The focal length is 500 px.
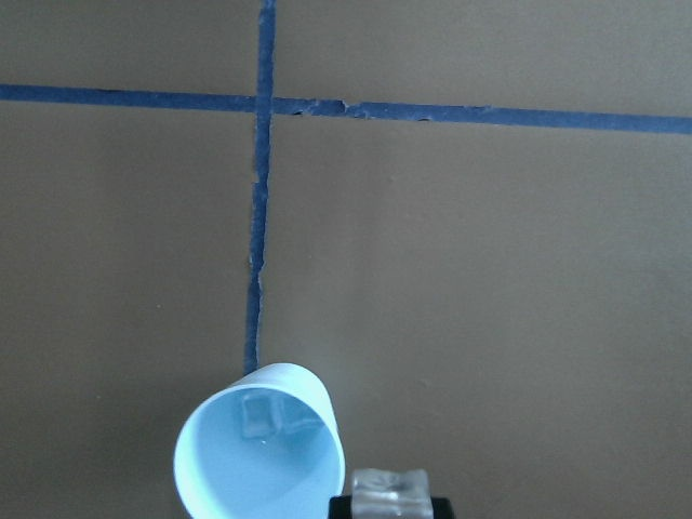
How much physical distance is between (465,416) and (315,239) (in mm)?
142

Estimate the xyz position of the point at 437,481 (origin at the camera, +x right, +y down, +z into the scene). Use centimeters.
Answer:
(5.5, 13.8, 30.7)

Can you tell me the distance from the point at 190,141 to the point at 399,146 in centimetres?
12.6

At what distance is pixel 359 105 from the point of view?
0.300 meters

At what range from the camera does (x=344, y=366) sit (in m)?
0.306

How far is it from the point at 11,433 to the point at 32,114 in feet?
0.655

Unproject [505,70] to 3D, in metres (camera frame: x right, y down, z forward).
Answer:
(0.094, -0.111, 0.297)

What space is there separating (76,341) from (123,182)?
0.103m

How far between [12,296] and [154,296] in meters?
0.089

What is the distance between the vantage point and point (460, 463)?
30.6 cm

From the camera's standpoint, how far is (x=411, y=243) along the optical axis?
302 mm

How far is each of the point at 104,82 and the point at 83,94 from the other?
1.5 centimetres

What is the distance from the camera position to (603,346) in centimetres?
30.2

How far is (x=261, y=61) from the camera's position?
301 mm

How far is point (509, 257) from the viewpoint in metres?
0.301

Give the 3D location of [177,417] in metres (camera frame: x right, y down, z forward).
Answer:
(-0.105, 0.099, 0.310)

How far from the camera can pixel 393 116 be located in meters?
0.300

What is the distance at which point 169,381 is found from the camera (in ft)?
1.015
